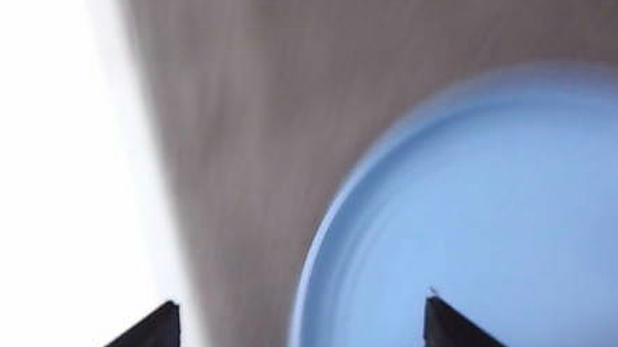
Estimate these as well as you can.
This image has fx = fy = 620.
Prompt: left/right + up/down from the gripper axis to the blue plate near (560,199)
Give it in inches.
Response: Move 4.0 inches right and 1.1 inches down.

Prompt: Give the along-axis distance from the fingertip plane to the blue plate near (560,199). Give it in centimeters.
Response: 12.0 centimeters in the pointing direction.

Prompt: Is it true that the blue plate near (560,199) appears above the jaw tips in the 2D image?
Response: Yes.

